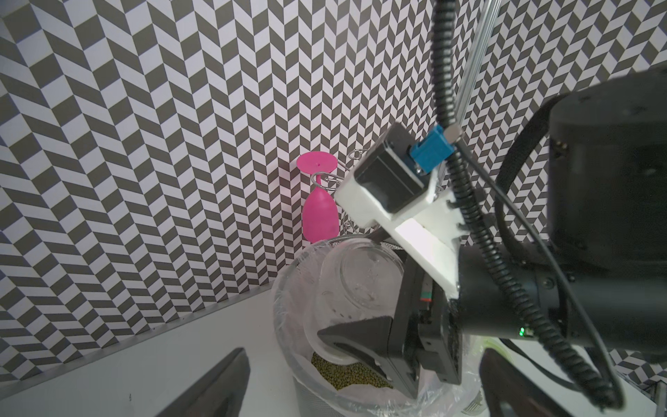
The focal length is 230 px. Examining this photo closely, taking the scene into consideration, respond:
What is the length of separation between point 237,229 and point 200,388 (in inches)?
18.96

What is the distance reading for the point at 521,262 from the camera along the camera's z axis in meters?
0.137

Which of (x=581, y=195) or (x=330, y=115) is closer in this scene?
(x=581, y=195)

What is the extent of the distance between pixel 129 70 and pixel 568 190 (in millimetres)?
474

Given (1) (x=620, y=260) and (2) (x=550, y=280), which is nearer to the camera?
(1) (x=620, y=260)

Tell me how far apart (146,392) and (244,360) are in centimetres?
51.6

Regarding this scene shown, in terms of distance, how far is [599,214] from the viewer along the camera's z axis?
9.3 centimetres

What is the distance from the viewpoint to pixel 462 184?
120 mm

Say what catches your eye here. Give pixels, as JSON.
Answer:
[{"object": "open jar", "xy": [364, 278]}]

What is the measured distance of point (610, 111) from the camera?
0.087 m

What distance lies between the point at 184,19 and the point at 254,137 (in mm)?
166

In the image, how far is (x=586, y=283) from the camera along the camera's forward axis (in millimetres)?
115

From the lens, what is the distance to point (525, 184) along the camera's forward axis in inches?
25.56

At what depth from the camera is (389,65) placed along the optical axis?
1.686 feet

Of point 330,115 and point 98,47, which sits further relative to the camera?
point 330,115

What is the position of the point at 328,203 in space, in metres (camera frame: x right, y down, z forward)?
(-0.046, -0.036, 0.478)

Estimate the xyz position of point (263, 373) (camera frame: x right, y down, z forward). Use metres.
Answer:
(-0.172, 0.275, 0.453)

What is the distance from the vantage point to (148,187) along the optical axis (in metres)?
0.380
